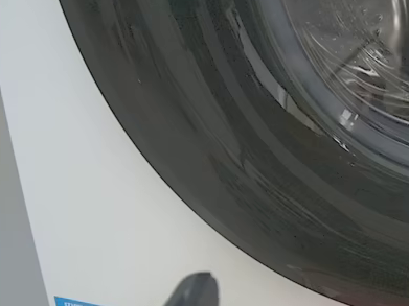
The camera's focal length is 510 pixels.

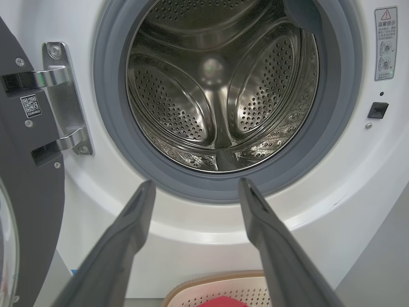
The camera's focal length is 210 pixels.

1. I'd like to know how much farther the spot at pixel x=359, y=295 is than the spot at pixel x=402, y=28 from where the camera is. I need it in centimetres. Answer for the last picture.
26.8 cm.
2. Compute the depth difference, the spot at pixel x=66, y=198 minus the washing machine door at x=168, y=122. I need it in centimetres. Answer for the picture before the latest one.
8.5 cm.
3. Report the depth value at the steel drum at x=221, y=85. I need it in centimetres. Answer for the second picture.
55.8 cm.
